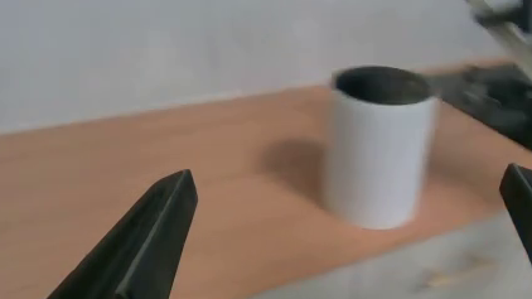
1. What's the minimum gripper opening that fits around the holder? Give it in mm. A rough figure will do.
Looks like 135 mm.
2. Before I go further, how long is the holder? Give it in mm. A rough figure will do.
Roughly 235 mm.
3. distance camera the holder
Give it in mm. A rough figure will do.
534 mm or so.
